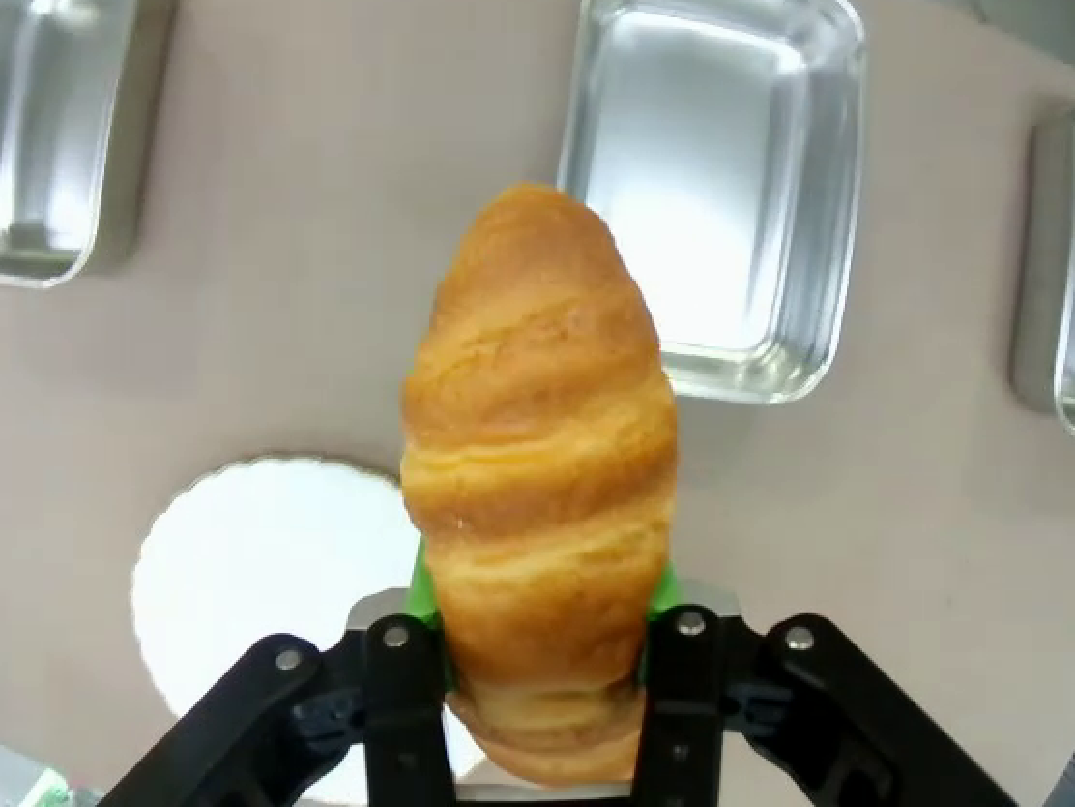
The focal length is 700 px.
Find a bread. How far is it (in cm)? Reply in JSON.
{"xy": [538, 399], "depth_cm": 10.6}
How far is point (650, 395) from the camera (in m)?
0.11
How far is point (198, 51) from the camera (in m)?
0.32
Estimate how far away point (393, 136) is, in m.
0.33
